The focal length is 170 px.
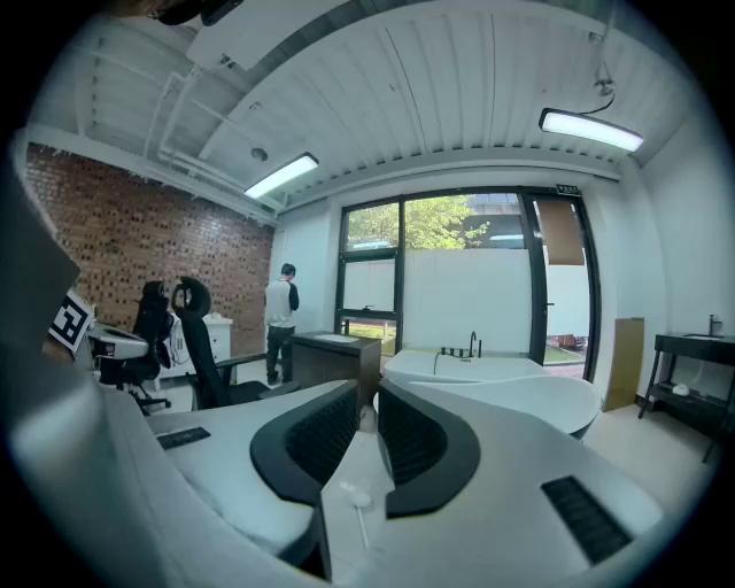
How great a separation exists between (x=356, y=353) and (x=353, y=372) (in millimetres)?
293

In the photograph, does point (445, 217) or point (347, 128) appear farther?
point (445, 217)

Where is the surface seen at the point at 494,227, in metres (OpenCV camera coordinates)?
(2.732, -1.261, 3.034)

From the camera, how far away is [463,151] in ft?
8.90

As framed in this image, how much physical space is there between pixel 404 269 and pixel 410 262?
0.20m

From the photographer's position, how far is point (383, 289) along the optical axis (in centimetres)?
388.6

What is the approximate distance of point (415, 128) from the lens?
246.1 cm

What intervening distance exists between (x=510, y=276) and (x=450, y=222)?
5.435ft

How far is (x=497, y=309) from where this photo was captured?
2.88 m

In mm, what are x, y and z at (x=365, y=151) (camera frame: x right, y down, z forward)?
(76, -2879, 3124)

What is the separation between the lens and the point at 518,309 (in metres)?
2.70

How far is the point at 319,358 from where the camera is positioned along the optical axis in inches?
98.17

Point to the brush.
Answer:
[361,501]

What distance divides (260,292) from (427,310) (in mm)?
4540

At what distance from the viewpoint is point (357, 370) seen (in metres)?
2.21

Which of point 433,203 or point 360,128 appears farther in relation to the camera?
point 433,203

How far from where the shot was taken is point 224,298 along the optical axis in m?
3.81
